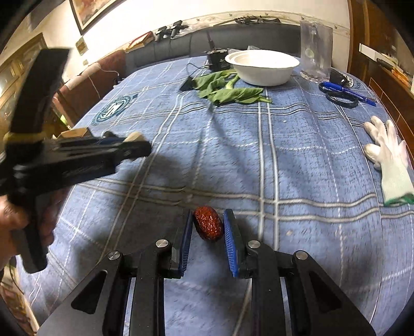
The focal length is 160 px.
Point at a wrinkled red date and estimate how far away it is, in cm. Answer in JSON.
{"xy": [208, 223], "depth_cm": 10.9}
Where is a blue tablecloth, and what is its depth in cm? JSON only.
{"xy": [258, 160], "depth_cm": 16.0}
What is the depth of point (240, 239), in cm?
8.2
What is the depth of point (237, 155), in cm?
16.9
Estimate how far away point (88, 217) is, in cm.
16.4
